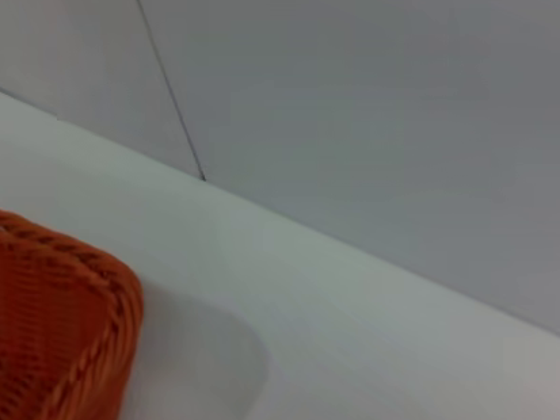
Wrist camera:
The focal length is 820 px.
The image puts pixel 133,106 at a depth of 48.1 centimeters.
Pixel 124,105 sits 48.8 centimeters from the camera.
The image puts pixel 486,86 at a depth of 30.7 centimeters.
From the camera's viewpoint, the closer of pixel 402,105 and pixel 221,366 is pixel 402,105.
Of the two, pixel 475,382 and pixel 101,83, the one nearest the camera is pixel 475,382.
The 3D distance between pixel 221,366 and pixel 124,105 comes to 17.6 centimeters.
